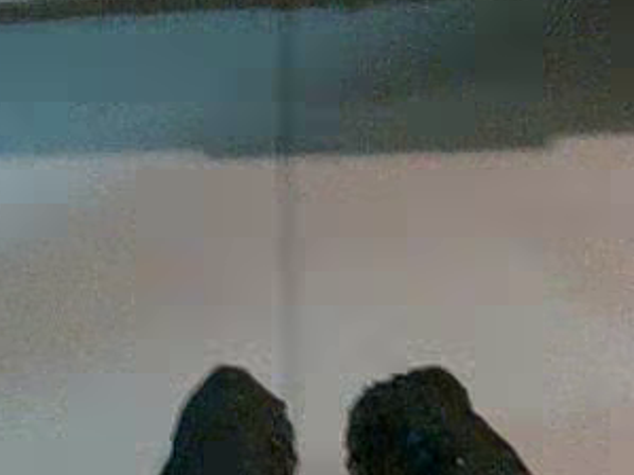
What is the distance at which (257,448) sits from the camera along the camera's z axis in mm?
81

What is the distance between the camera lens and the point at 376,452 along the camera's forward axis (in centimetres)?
9.2

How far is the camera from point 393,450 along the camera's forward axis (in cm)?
8.7

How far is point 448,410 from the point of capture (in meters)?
0.087

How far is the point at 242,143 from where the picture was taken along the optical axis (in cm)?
68.1

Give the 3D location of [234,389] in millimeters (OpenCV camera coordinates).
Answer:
(-9, 17, 92)

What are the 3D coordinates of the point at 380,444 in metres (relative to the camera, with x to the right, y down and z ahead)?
(0.007, 0.022, 0.091)

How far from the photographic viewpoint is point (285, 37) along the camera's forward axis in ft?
2.303

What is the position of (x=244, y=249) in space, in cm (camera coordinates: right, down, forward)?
(-5.7, 1.0, 65.6)

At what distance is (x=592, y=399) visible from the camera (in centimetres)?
61.3

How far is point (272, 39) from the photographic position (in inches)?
27.64

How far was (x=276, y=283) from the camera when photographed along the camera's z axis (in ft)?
2.124
